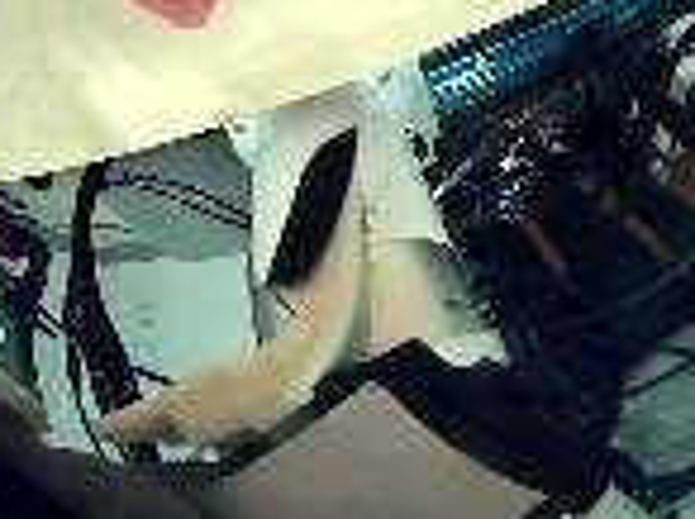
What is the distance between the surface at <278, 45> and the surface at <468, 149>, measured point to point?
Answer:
Somewhere around 0.249 metres.
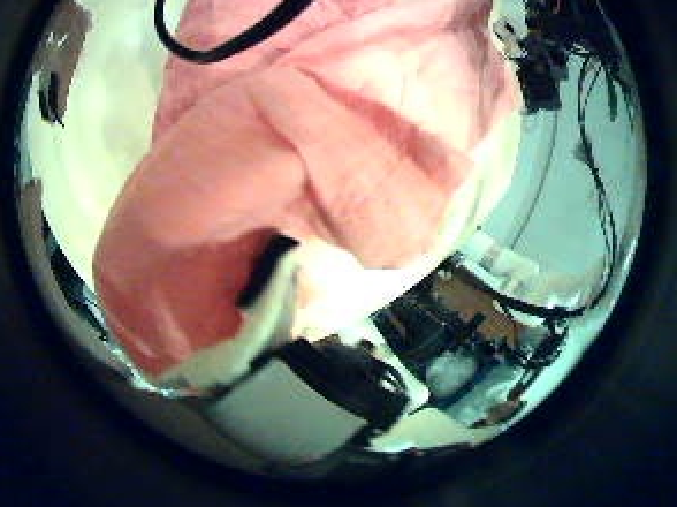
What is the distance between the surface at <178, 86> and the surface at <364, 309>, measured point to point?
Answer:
Somewhere around 0.456 metres.
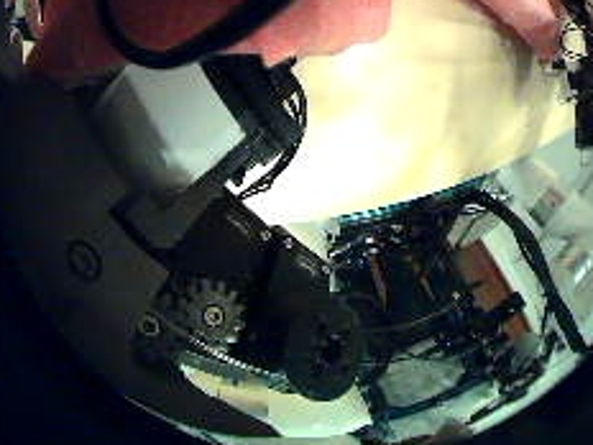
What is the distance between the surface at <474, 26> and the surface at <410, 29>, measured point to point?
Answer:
Somewhere around 0.068 metres.
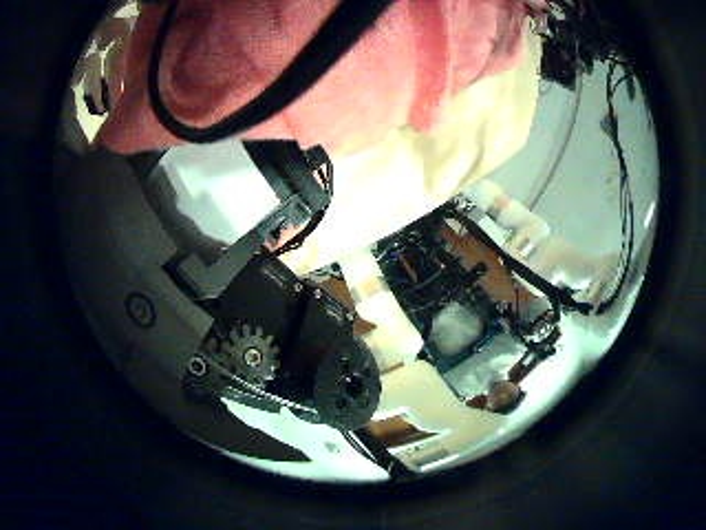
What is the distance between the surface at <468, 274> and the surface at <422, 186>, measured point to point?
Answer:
Somewhere around 0.270 metres.
